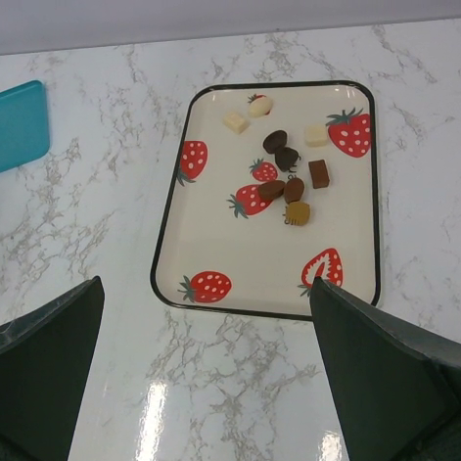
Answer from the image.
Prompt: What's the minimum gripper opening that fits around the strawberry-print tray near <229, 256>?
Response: ~26.7 cm

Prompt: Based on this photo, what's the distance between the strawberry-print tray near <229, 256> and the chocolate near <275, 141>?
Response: ~17.2 cm

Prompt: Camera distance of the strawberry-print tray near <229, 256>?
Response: ~47.7 cm

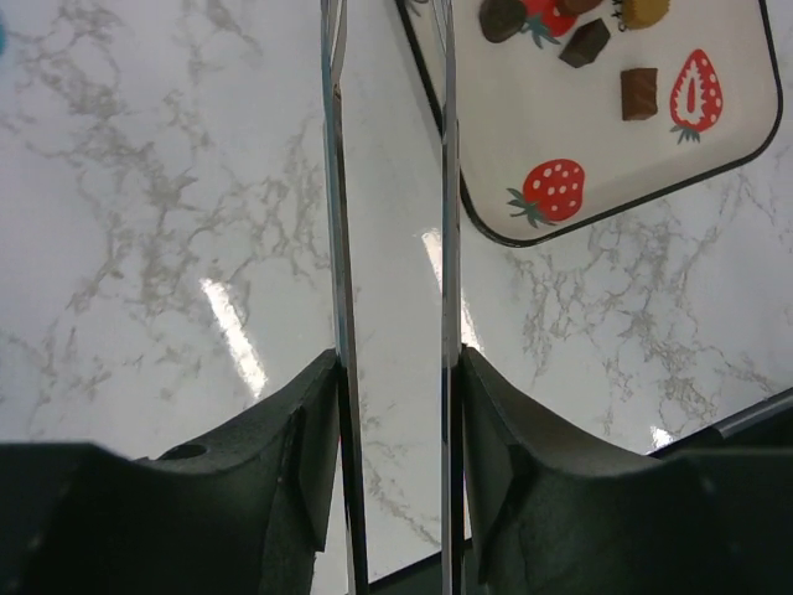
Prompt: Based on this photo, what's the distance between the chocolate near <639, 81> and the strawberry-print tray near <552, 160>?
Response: ~8.2 cm

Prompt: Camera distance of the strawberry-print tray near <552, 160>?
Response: ~35.9 cm

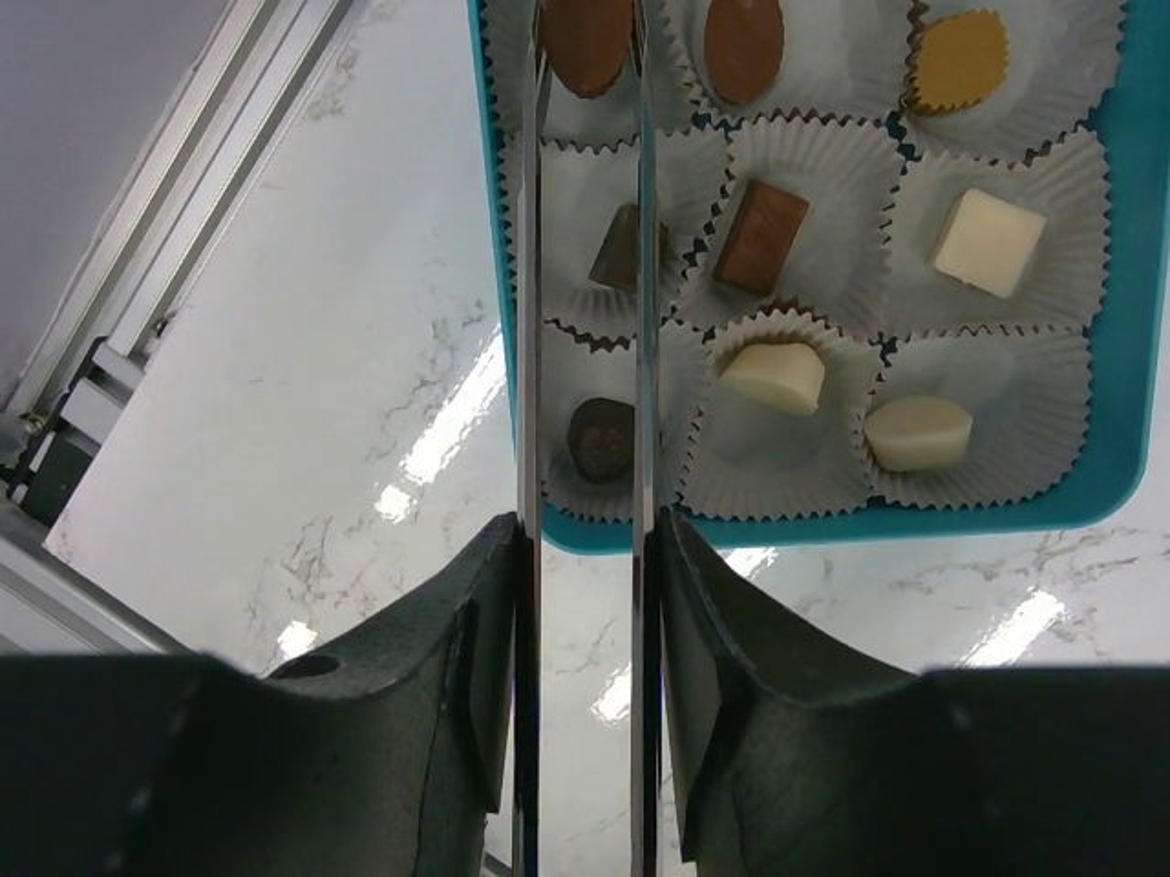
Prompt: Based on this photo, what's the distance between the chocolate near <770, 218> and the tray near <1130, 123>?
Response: ~10.2 cm

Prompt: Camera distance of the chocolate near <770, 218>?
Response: ~23.3 cm

